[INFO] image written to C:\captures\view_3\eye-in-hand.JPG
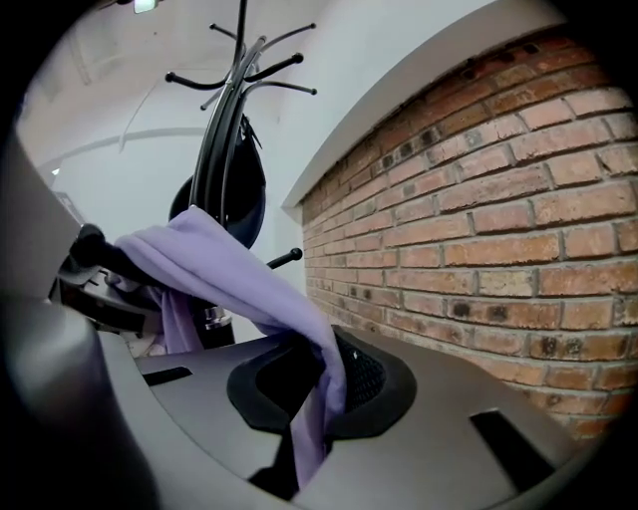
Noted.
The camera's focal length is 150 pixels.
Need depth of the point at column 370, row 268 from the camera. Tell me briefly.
I'd say 0.48 meters.
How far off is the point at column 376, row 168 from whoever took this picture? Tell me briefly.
About 0.43 meters.
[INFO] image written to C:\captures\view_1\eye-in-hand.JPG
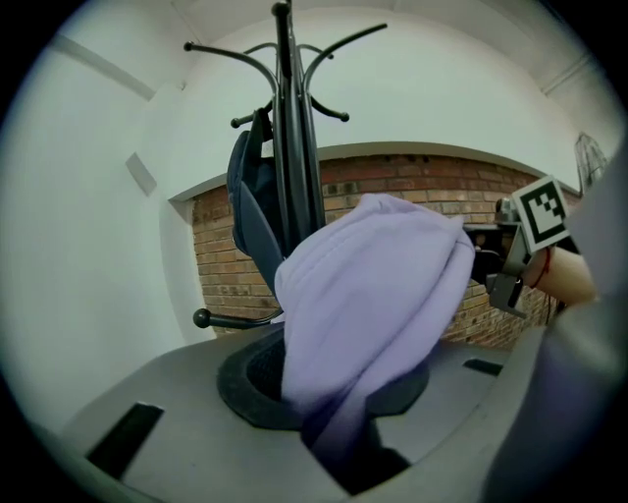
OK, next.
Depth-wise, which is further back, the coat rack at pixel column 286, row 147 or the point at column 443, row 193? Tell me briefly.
The point at column 443, row 193 is further away.
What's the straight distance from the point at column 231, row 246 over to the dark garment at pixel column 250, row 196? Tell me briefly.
Somewhere around 0.63 meters.
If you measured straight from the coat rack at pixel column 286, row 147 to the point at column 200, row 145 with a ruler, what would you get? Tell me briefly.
It's about 0.68 meters.
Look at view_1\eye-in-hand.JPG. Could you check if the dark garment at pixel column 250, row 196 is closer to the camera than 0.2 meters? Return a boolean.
true
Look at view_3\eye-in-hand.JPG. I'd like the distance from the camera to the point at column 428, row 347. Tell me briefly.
The depth is 0.29 meters.
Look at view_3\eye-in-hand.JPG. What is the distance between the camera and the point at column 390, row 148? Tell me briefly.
That's 0.37 meters.
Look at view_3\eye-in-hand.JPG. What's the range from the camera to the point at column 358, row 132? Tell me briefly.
Looks like 0.39 meters.
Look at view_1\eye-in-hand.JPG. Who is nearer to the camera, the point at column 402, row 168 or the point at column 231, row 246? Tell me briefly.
The point at column 402, row 168 is nearer the lens.
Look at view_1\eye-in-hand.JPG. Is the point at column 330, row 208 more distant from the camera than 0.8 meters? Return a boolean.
false
